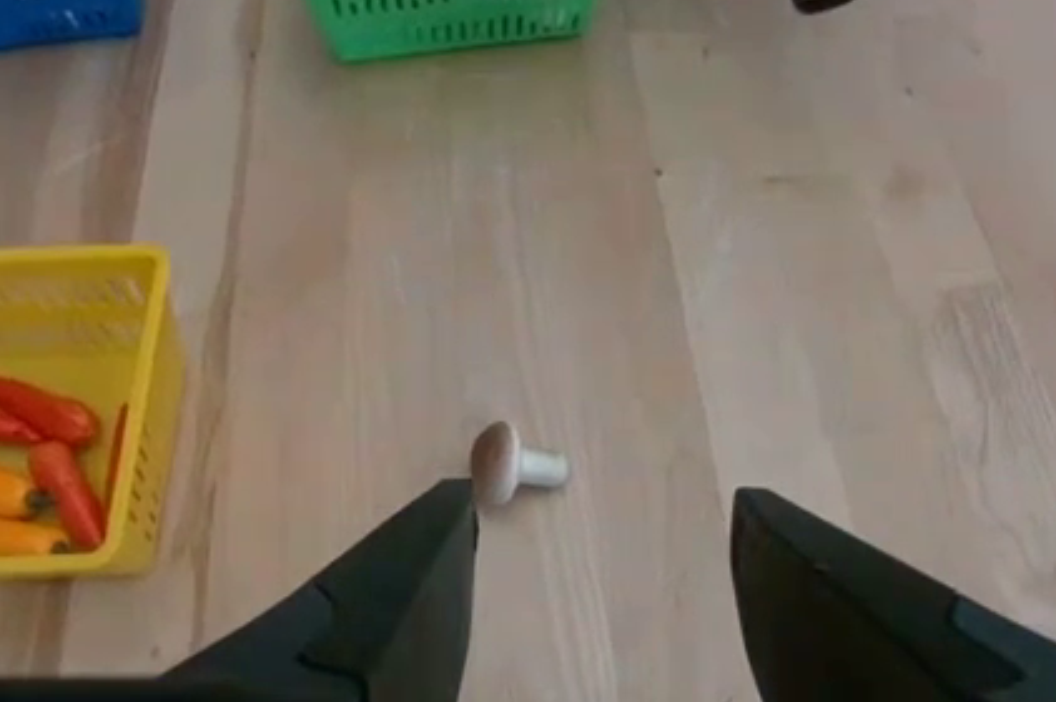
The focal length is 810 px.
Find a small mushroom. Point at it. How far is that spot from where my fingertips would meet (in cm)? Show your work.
Where the fingertips would meet: at (613, 513), depth: about 10.9 cm
Small mushroom: at (507, 467), depth: about 28.3 cm
Ahead = object depth - fingertip depth = 28.3 - 10.9 = 17.4 cm
Right of the fingertips: about -2.0 cm
Down from the fingertips: about 1.4 cm
Distance = sqrt(ahead^2 + right^2 + down^2) = sqrt(17.4^2 + (-2.0)^2 + 1.4^2) = 17.6 cm
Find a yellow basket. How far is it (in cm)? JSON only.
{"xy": [48, 317], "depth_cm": 30.2}
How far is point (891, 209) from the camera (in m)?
0.366
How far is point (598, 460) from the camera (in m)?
0.310
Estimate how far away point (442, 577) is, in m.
0.080
